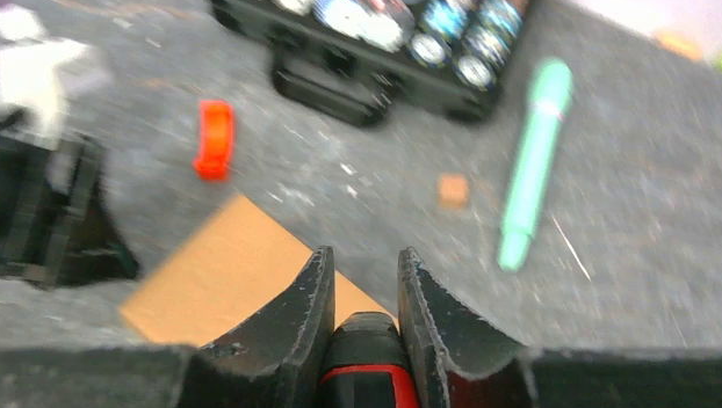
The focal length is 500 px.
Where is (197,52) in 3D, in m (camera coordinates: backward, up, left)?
(-0.560, 0.169, 0.181)

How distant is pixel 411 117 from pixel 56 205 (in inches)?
13.46

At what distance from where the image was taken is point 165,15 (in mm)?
580

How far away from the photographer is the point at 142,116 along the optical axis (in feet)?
1.714

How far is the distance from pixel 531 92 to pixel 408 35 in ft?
0.472

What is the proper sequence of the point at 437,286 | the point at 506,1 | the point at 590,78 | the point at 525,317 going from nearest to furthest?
the point at 437,286
the point at 525,317
the point at 506,1
the point at 590,78

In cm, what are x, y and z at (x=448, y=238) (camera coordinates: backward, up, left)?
(-48.2, -3.3, -8.5)

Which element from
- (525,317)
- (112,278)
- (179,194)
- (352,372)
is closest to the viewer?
(352,372)

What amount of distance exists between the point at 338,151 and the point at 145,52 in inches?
9.68

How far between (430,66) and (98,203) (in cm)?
32.5

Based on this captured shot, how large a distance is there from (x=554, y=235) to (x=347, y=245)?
0.203m

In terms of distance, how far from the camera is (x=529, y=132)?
19.84 inches

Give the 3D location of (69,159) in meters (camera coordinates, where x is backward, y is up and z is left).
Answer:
(-0.321, 0.028, 0.185)

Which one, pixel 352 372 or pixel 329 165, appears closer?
pixel 352 372

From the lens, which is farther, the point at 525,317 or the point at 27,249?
the point at 525,317

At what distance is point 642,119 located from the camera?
55.3 cm

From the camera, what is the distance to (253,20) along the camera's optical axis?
1.717 feet

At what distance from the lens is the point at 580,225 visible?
494mm

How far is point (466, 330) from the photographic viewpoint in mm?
85

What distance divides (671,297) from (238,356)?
509 millimetres

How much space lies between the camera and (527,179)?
479 millimetres

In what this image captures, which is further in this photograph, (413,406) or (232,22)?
(232,22)

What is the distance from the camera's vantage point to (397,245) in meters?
0.476
